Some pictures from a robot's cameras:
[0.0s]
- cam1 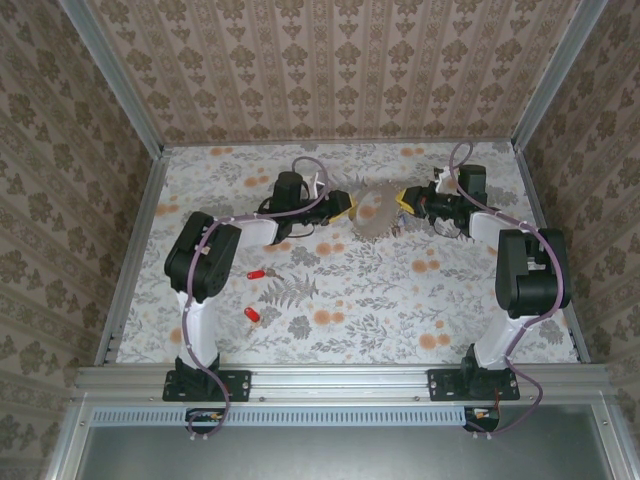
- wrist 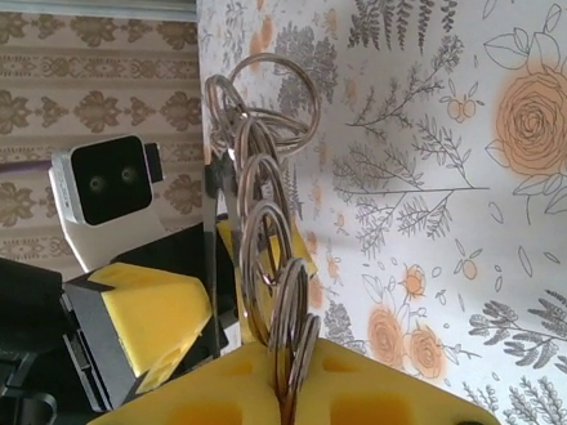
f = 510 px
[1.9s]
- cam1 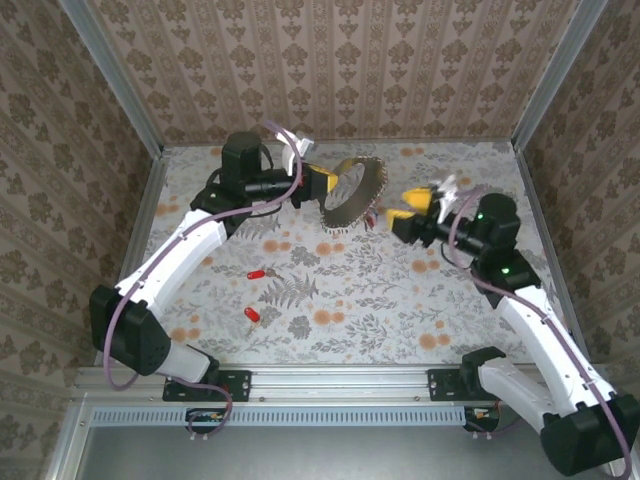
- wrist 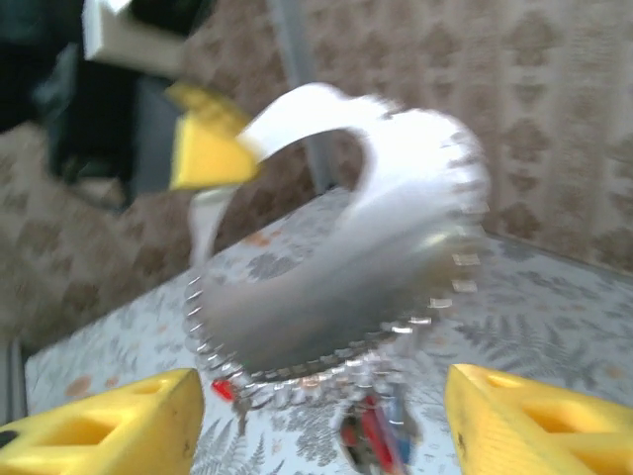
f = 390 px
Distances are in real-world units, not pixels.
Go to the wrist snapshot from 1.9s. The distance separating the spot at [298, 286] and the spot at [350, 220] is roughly 0.043 metres.
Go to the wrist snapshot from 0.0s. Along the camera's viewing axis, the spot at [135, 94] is 0.824 metres out.
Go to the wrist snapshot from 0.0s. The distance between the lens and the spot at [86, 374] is 0.237 metres.
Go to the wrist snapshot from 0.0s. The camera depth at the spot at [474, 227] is 0.238 metres.
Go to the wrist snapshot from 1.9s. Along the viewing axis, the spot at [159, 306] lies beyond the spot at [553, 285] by 0.165 metres.
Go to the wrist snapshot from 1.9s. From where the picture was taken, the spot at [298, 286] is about 0.183 metres away.
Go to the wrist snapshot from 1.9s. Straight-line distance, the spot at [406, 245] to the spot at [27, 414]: 0.651 metres.
